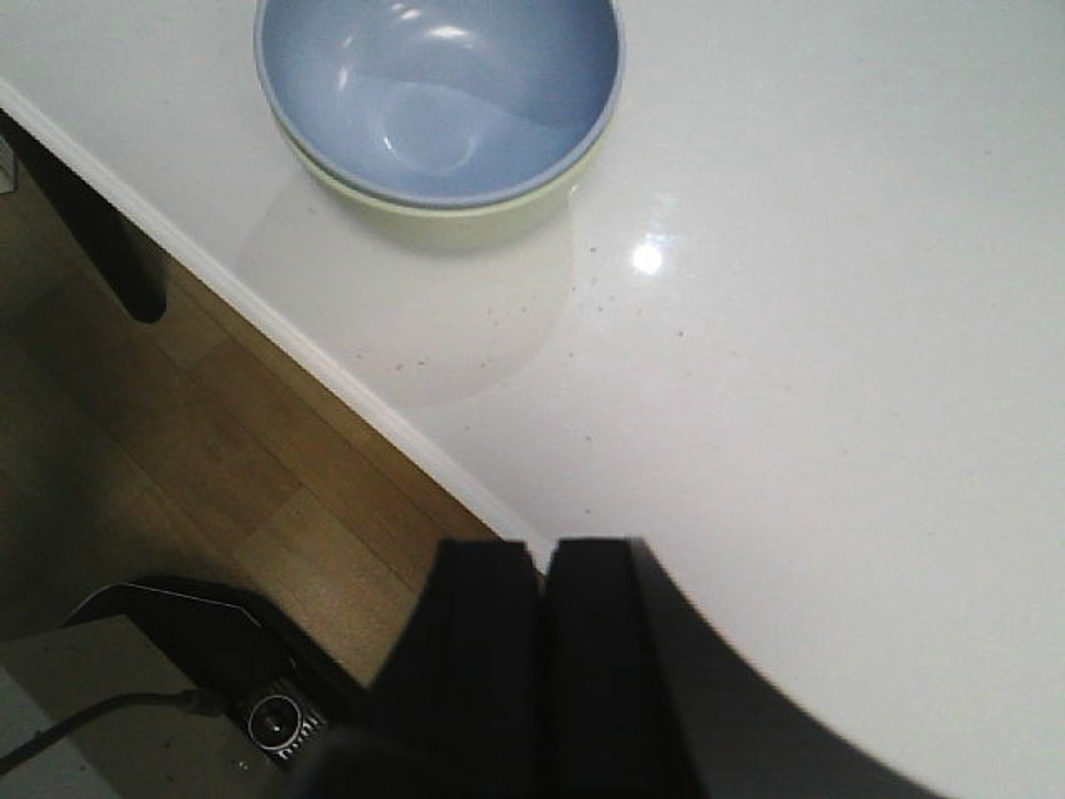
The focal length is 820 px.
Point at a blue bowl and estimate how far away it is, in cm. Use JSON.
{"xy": [430, 104], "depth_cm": 35.7}
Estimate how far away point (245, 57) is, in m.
0.386
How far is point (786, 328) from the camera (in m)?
0.339
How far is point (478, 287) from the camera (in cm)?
34.1
